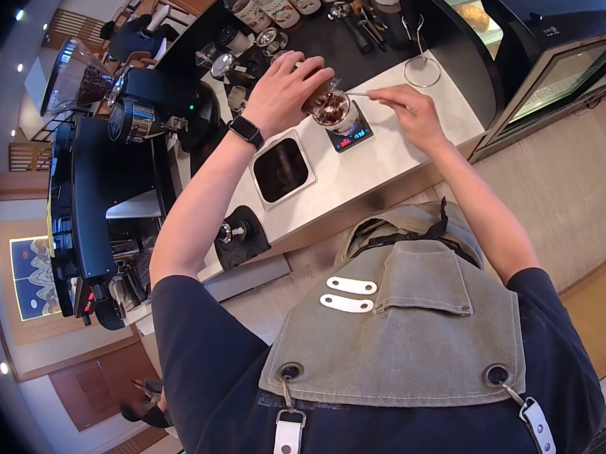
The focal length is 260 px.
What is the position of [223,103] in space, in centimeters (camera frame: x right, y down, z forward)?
(-28.2, -40.4, 75.4)

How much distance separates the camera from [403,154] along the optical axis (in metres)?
0.506

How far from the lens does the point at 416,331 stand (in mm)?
213

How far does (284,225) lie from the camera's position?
65.5cm

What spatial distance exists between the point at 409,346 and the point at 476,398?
0.271ft

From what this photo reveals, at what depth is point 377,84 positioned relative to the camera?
521 mm

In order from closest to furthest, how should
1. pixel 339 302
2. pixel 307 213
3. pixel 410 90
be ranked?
pixel 339 302
pixel 410 90
pixel 307 213

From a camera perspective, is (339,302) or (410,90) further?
(410,90)

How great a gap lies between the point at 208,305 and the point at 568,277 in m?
1.782

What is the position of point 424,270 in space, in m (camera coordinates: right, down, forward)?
(0.156, 0.058, 0.300)

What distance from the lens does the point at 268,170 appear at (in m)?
0.802

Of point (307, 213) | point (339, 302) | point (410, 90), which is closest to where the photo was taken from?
point (339, 302)

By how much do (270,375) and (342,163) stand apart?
1.587 feet

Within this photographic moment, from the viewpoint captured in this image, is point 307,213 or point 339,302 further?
point 307,213

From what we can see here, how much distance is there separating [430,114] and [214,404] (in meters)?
0.455

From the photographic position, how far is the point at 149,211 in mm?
675

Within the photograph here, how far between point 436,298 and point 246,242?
563 mm

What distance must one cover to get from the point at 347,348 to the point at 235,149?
0.940 feet

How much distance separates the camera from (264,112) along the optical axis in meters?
0.341

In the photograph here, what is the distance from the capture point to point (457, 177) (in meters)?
0.338

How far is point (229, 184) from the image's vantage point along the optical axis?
0.350 m

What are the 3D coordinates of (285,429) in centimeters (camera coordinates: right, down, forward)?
(-2.3, 16.5, 16.0)
